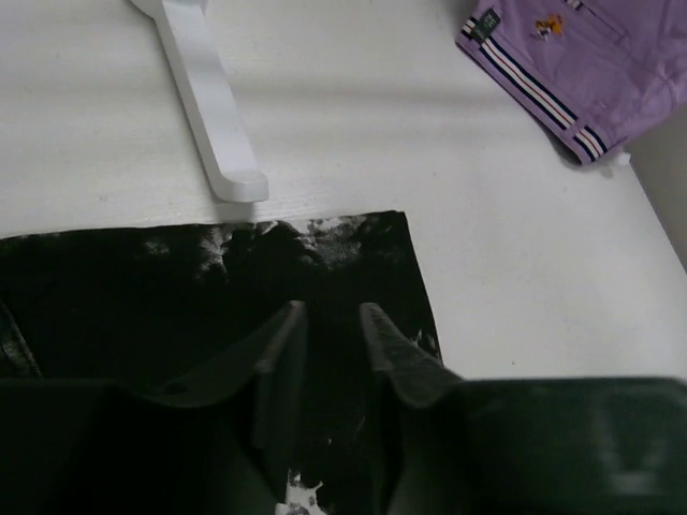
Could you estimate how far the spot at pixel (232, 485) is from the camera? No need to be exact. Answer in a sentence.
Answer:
The depth is 67 mm.
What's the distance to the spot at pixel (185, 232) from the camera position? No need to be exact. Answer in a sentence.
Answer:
I'd estimate 230 mm.
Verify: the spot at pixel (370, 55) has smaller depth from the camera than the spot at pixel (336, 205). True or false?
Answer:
False.
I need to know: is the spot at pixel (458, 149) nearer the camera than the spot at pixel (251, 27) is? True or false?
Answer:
False.
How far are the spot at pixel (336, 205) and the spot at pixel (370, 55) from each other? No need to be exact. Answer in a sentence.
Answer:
They're about 178 mm apart.
